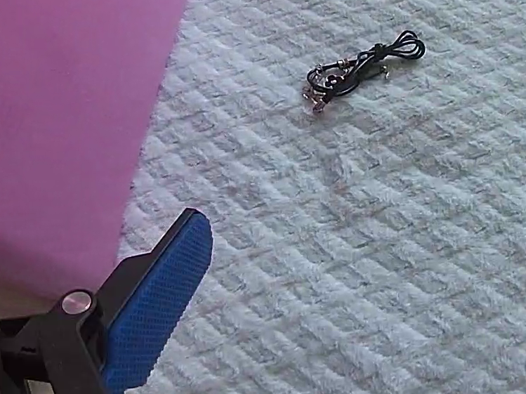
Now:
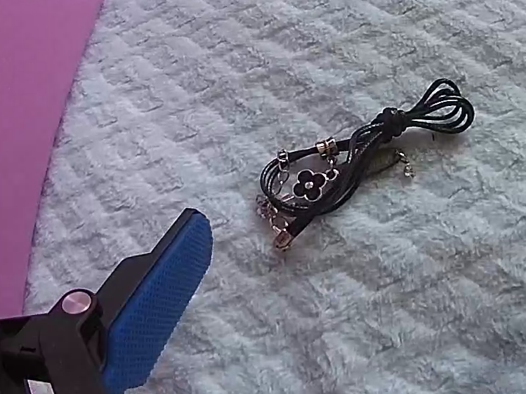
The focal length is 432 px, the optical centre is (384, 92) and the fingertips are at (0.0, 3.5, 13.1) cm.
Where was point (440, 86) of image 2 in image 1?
[406, 34]
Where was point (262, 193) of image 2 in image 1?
[308, 84]
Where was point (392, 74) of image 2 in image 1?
[380, 29]
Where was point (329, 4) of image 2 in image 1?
out of view
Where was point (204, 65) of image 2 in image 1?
[268, 22]
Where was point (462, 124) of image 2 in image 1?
[418, 54]
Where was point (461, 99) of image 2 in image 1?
[418, 40]
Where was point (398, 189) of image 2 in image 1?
[382, 85]
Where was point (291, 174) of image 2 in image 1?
[323, 76]
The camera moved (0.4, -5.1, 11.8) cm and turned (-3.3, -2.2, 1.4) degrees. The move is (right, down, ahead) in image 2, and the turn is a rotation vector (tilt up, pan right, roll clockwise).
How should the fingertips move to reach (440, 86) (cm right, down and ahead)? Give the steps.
Match in image 1: (406, 34)
Lens distortion: small
Without the rotation = (406, 34) rotated by (3.3, 2.2, -1.4) degrees = (421, 8)
Parallax in y = 8 − 86 = -78 px
Pixels from centre = 8 − 92 = -84 px
Depth = (focal length × move down − pixels from centre × move ahead) ÷ parallax = (432 × (-5.1) − (-84) × 11.8) ÷ (-78) = (-2203.2 − (-991.2)) ÷ (-78) = -1212 ÷ (-78) = 15.5 cm
Right of the camera = (x − centre x) × depth ÷ focal length = (440 − 384) × 15.5 ÷ 432 = 2.0 cm
Down from the camera = (y − centre y) × depth ÷ focal length = (86 − 92) × 15.5 ÷ 432 = -0.2 cm
Offset = (right, down, depth) − fingertips = (2.0, -0.2, 15.5) − (0.0, 3.5, 13.1) = (2.0, -3.7, 2.4) cm
Is that point where the fingertips would close? no
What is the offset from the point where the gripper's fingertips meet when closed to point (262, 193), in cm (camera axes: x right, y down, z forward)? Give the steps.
Match in image 1: (308, 84)
Lens distortion: small
Without the rotation = (308, 84) rotated by (3.3, 2.2, -1.4) degrees = (324, 61)
Parallax in y = 61 − 193 = -132 px
Pixels from centre = 61 − 92 = -31 px
Depth = (focal length × move down − pixels from centre × move ahead) ÷ parallax = (432 × (-5.1) − (-31) × 11.8) ÷ (-132) = (-2203.2 − (-365.8)) ÷ (-132) = -1837.4 ÷ (-132) = 13.9 cm
Right of the camera ≈ -4.1 cm
Down from the camera ≈ 3.4 cm
Offset = (right, down, depth) − fingertips = (-4.1, 3.4, 13.9) − (0.0, 3.5, 13.1) = (-4.1, -0.1, 0.8) cm
Is that point where the fingertips would close? maybe
